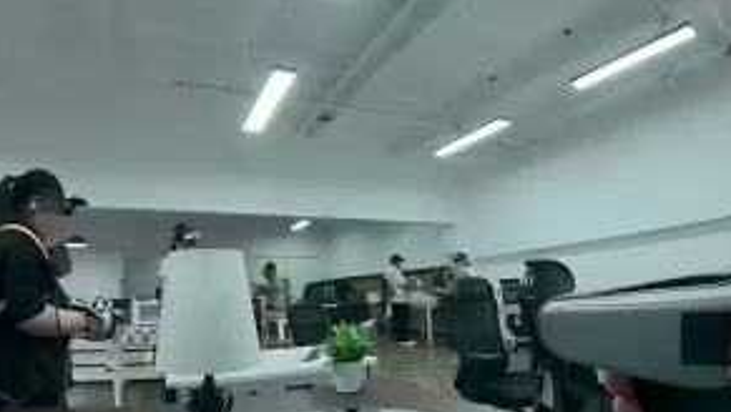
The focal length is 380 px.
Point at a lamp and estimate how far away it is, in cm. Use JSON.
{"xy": [204, 330], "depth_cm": 50.5}
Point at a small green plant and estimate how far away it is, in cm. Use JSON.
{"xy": [345, 347], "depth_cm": 112.1}
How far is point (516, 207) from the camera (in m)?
5.353
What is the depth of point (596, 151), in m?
4.315
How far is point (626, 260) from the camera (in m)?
4.065
